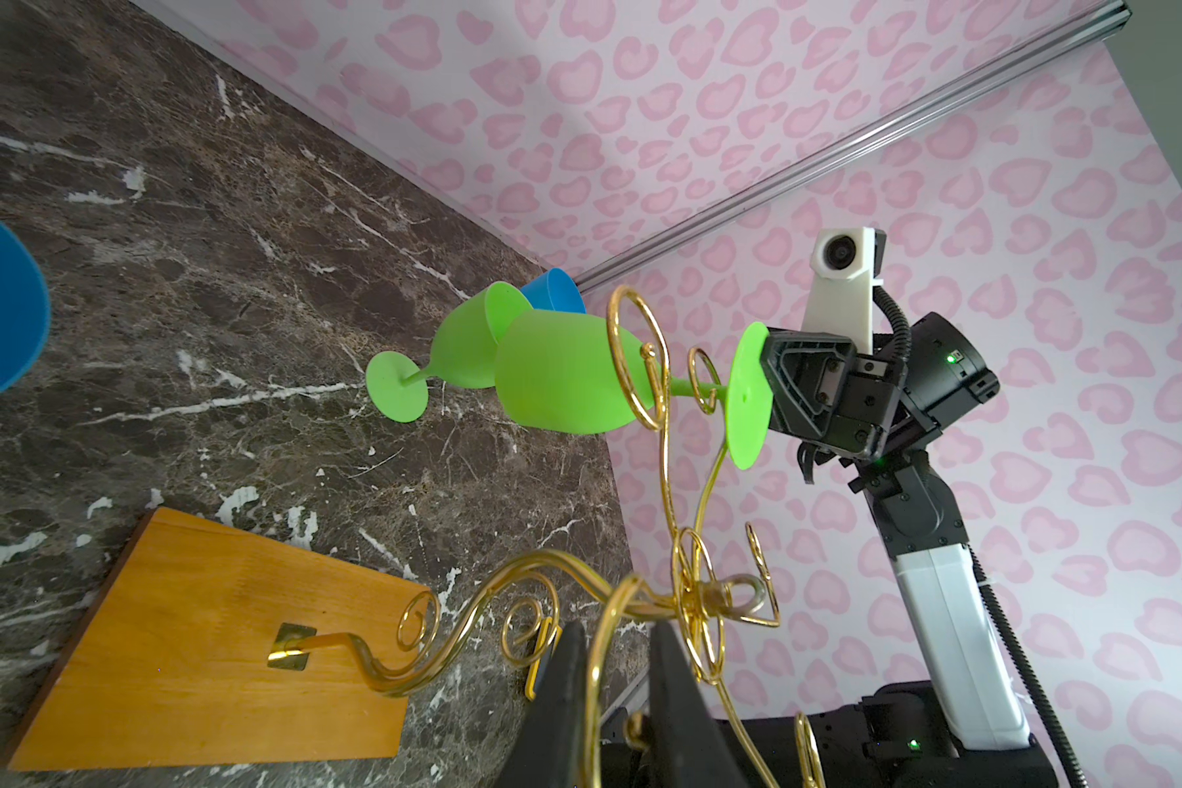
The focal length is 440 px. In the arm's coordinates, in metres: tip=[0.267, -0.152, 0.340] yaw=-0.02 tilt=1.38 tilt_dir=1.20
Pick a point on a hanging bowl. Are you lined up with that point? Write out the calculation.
Hanging bowl: at (566, 379)
Spot straight below the gripper: (46, 727)
Error right in the image ≈ 0.067 m
Error up in the image ≈ 0.157 m
Image right, in the arm's axes = (cos(yaw), sin(yaw)) = (cos(-0.02), sin(-0.02)) = (1.000, -0.020)
Image up, in the arm's axes = (-sin(yaw), cos(yaw)) = (0.020, 1.000)
Move = error right × image right + error up × image up = 0.067 × (1.000, -0.020) + 0.157 × (0.020, 1.000) = (0.070, 0.156) m
New position = tip + move = (0.267, -0.152) + (0.070, 0.156) = (0.337, 0.004) m
Length of the move = √(0.070² + 0.156²) = 0.171 m
Lined up (within 0.02 m)? 0.171 ≥ 0.02, so no
